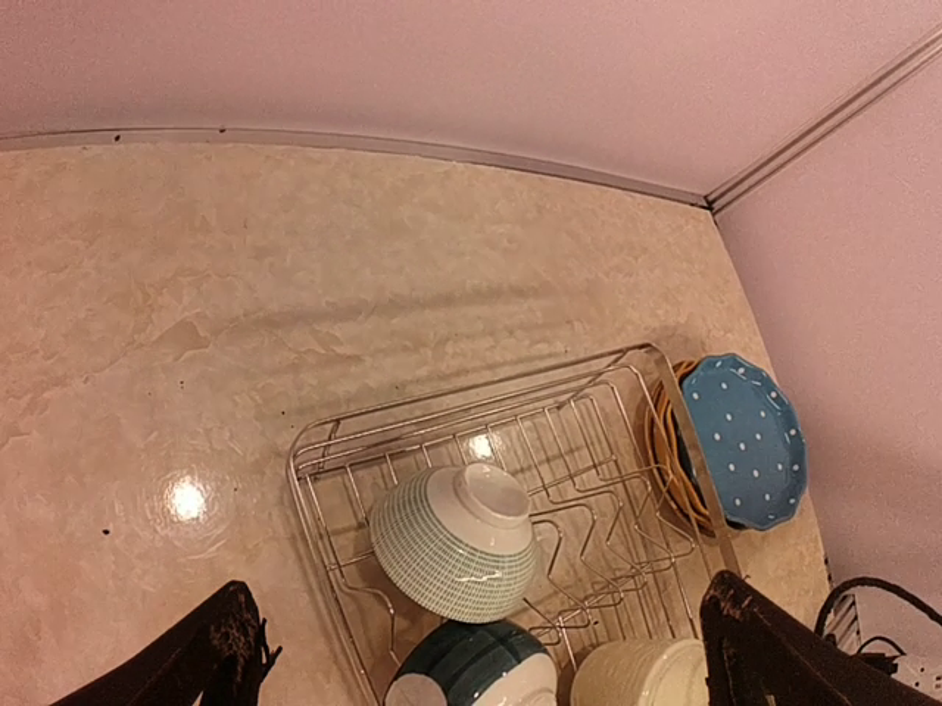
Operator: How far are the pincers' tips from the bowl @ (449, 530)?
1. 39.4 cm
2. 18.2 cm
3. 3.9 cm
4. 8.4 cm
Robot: 2
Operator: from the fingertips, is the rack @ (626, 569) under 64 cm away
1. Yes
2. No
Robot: 1
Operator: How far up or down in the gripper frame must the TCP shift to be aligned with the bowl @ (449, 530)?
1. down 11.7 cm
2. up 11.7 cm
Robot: 1
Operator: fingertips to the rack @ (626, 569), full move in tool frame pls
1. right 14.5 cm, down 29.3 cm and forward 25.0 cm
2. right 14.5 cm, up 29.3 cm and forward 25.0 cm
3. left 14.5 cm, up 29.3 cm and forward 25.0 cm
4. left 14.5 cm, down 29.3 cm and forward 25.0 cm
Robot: 1
